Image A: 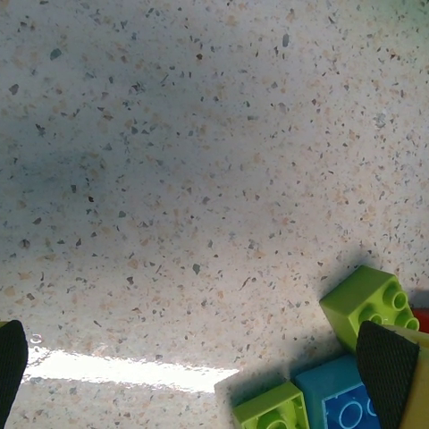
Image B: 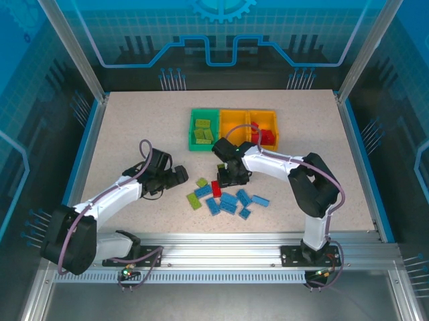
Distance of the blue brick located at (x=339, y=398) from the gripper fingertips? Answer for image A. About 4.0 inches.
